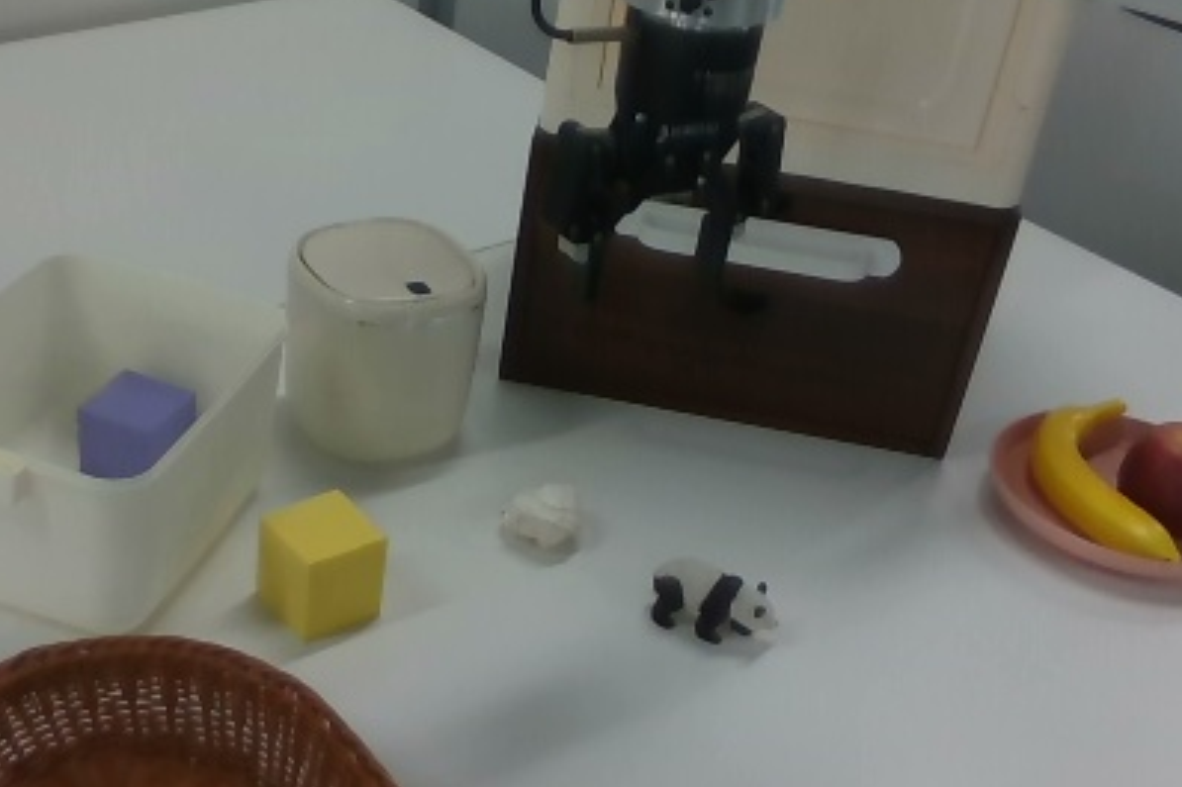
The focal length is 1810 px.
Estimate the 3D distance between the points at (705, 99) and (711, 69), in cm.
1.6
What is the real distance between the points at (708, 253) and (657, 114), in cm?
12.6
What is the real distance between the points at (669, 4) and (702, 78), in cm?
4.5
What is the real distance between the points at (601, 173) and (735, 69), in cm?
9.8
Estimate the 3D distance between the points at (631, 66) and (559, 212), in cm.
8.7
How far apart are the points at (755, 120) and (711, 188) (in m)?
0.046
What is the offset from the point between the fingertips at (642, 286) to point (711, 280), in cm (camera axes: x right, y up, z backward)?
4.2, 0.4, -1.2
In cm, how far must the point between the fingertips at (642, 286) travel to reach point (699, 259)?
4.4
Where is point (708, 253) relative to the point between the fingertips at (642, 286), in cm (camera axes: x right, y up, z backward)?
4.0, 2.0, -1.1
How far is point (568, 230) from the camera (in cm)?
99.8
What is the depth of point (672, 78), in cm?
96.3
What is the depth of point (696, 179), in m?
1.024
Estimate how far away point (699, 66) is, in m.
0.956
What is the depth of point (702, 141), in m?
1.011
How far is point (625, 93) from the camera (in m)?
0.986
